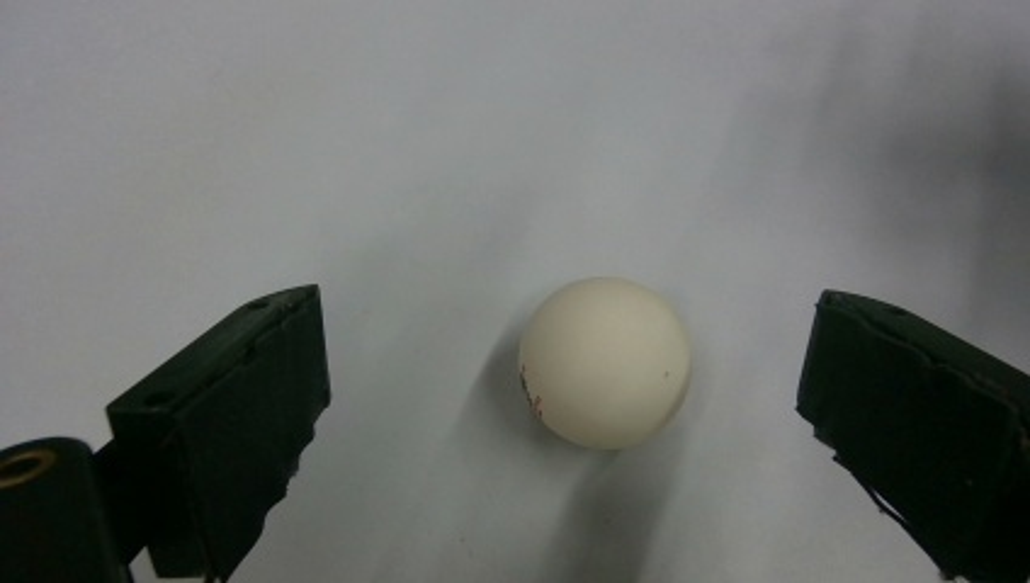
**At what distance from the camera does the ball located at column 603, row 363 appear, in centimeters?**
10.7 cm.

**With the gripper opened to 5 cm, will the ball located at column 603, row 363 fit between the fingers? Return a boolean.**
True

